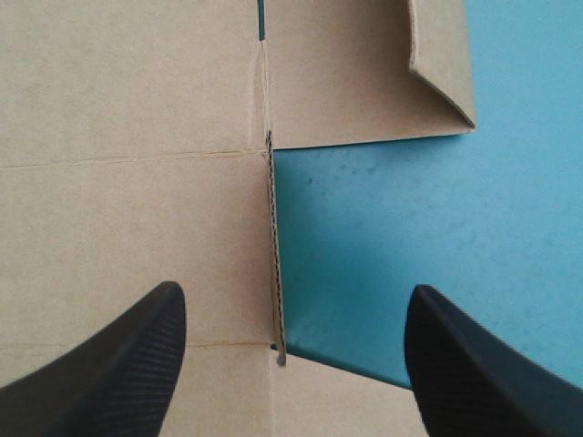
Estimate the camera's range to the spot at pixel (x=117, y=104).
about 25.6 centimeters

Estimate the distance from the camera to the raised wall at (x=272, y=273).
about 23.6 centimeters

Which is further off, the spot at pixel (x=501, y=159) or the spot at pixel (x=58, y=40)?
the spot at pixel (x=58, y=40)

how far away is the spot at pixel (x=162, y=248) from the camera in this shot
about 24.5 centimeters

